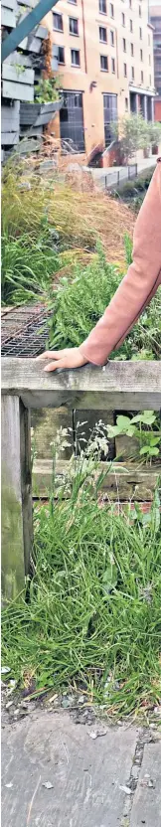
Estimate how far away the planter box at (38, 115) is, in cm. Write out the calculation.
Edges: (19, 109), (61, 108)
True size ≈ 18.6 cm
Size in pixels = √((61 − 19)² + (109 − 108)²) = 42 px
Focal length ≈ 1080 px
Distance from the camera = focal length × true size ÷ size in pixels = 1080 × 18.6 ÷ 42 = 478.3 cm
